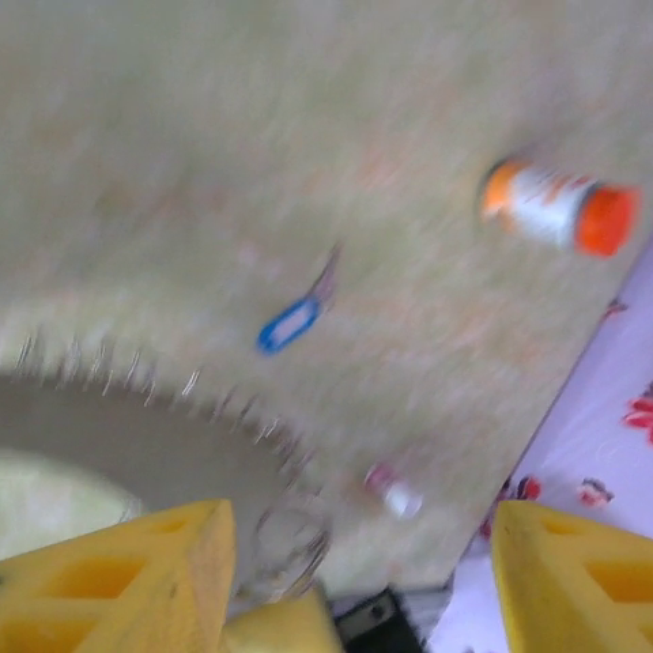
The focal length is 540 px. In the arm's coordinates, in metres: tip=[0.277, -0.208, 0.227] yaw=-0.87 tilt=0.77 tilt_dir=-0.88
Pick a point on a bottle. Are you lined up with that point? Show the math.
Bottle: pixel (563, 210)
Going straight down, the gripper lands at: (26, 215)
Error right in the picture: about 0.326 m
Error up in the picture: about -0.048 m
Picture right, in the arm's axes = (cos(yaw), sin(yaw)) = (cos(-0.87), sin(-0.87)) = (0.645, -0.764)
Picture up, in the arm's axes = (-sin(yaw), cos(yaw)) = (0.764, 0.645)
Move = error right * picture right + error up * picture up = 0.326 * (0.645, -0.764) + (-0.048) * (0.764, 0.645) = (0.174, -0.280) m
Target = tip + move = (0.277, -0.208) + (0.174, -0.280) = (0.451, -0.488) m
Length of the move = sqrt(0.174^2 + (-0.280)^2) = 0.330 m
Lined up (within 0.02 m)? 0.330 >= 0.02, so no
